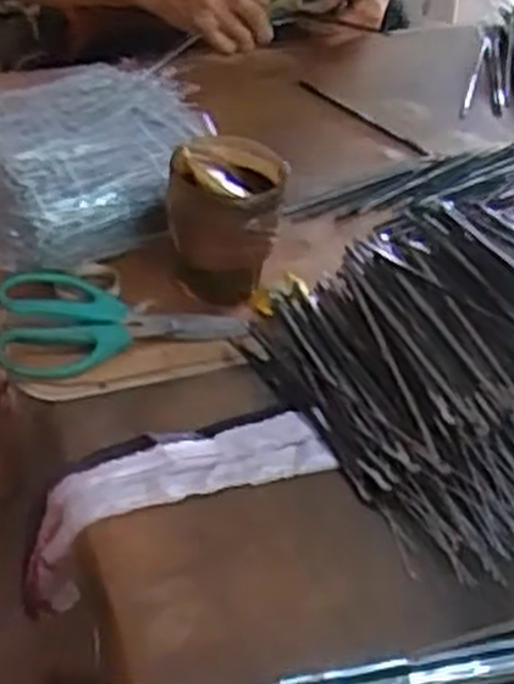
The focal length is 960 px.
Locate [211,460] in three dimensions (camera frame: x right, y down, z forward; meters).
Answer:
(-0.030, 0.076, 0.621)

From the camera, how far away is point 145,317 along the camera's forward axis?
71.7 cm

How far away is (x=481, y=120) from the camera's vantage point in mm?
1039

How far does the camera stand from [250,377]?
68.7 cm

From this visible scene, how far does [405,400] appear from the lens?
630 mm

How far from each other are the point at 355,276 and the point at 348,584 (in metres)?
0.239

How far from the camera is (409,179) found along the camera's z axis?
91.7 centimetres

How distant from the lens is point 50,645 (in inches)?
47.42

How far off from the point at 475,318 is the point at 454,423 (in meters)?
0.088

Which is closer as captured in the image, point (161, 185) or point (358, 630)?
point (358, 630)

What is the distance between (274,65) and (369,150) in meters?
0.188

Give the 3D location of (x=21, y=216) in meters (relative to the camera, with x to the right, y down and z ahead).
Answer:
(-0.177, -0.094, 0.708)

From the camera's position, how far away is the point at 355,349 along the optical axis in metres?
0.680

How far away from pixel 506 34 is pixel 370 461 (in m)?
0.756

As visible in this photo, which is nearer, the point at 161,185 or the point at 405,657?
the point at 405,657

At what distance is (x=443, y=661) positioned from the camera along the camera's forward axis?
0.529m

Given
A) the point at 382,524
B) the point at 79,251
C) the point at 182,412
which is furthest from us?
the point at 79,251

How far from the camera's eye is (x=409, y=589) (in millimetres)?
566

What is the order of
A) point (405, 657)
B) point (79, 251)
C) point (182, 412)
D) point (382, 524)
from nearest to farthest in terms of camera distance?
point (405, 657) < point (382, 524) < point (182, 412) < point (79, 251)

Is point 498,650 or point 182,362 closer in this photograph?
point 498,650

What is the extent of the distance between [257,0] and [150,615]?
637 millimetres

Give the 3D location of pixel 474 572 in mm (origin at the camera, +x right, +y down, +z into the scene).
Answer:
(126, 134, 573)

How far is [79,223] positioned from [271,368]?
0.617ft
